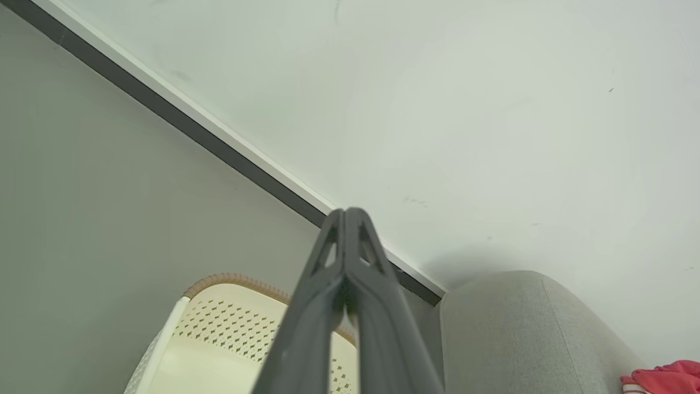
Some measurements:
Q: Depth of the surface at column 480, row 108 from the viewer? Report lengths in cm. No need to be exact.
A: 61
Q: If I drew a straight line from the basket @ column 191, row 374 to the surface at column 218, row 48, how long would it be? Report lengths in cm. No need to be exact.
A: 48
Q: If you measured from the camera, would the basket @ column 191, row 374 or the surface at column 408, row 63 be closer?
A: basket @ column 191, row 374
